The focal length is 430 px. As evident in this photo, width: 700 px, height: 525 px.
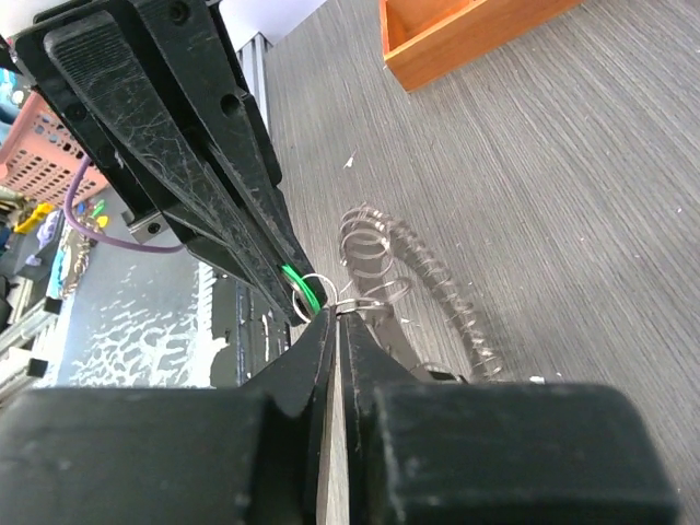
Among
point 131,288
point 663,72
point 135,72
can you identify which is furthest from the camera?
point 131,288

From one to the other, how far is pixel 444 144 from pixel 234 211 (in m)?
0.271

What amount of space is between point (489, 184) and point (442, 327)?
0.119 m

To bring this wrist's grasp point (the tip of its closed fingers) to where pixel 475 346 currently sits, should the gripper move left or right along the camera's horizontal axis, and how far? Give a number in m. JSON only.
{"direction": "right", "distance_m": 0.092}

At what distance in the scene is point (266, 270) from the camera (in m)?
0.159

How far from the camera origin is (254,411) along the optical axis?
4.1cm

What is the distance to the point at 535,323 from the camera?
0.276 meters

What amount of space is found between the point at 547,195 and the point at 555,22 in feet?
0.548

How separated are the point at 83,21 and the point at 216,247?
0.096m

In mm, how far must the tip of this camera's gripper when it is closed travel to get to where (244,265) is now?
43

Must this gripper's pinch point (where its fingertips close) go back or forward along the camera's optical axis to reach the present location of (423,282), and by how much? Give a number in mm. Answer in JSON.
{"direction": "forward", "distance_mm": 178}

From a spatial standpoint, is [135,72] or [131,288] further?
[131,288]

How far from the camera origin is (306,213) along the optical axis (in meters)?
0.453

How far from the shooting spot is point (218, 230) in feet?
0.515

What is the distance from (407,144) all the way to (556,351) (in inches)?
9.09

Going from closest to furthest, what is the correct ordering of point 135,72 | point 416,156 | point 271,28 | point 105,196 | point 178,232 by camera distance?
point 135,72, point 178,232, point 416,156, point 271,28, point 105,196

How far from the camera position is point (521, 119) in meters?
0.341

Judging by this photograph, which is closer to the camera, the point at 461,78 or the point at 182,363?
the point at 461,78

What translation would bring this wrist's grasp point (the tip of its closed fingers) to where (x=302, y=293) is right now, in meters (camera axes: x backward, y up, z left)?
(-0.010, 0.008, 0.013)

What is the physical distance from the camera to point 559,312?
270 mm

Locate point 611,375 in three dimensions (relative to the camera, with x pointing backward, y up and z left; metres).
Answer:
(-0.241, -0.061, -0.152)

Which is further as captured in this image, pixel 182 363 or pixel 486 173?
pixel 182 363

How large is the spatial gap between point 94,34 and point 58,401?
0.138 meters

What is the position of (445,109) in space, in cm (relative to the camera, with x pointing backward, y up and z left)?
(-39.3, 14.5, -9.3)

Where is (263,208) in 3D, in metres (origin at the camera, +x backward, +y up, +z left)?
(-0.158, 0.022, 0.030)

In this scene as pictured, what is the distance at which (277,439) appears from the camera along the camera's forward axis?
0.154 feet

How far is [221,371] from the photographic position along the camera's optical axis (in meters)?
0.432
